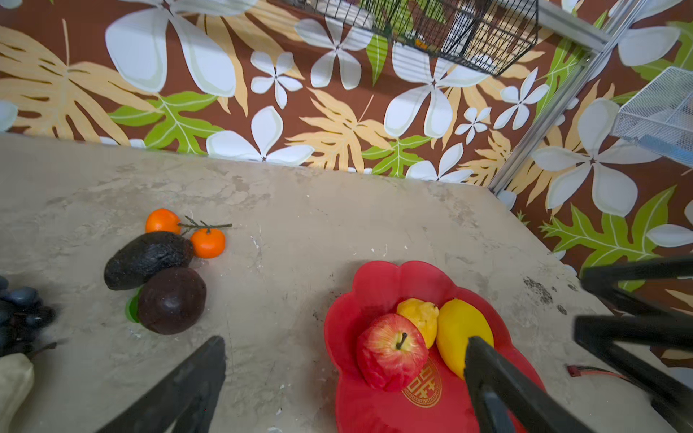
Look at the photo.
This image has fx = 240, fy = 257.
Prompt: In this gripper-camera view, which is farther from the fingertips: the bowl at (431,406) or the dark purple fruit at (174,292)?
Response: the bowl

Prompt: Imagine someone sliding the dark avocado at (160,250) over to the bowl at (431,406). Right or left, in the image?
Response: right

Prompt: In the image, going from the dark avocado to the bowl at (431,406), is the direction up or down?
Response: down

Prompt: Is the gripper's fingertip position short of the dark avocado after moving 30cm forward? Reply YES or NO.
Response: NO

